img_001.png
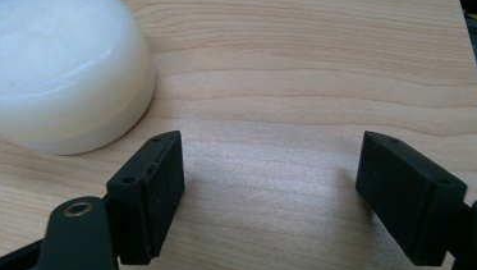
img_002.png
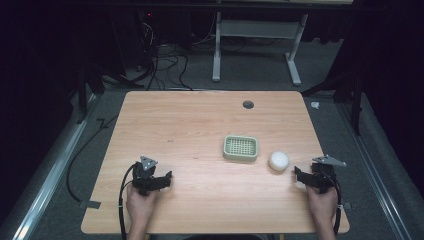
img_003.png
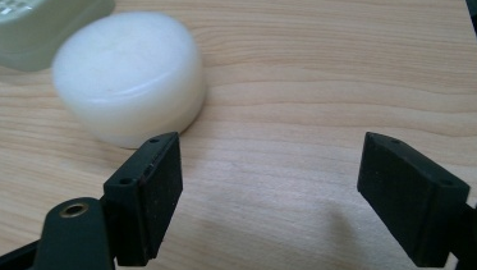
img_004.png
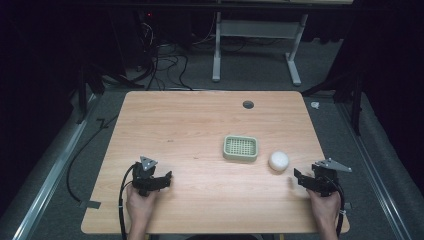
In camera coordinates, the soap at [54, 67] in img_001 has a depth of 88 mm.
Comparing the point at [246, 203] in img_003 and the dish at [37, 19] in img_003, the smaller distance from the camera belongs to the point at [246, 203] in img_003.
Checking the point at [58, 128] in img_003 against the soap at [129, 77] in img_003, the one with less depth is the soap at [129, 77] in img_003.
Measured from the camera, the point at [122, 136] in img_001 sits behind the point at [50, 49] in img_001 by 28 mm.
